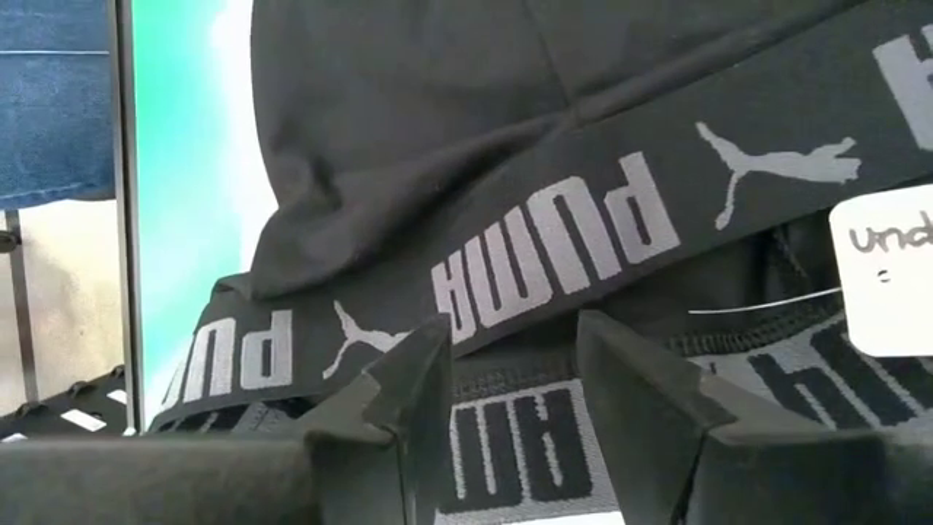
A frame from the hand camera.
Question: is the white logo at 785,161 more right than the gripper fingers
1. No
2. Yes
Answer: 2

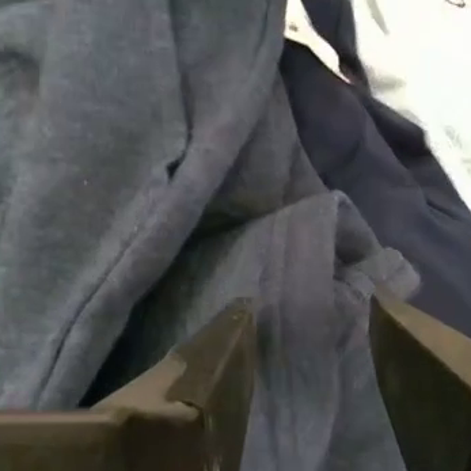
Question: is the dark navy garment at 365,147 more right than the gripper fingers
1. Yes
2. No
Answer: 1

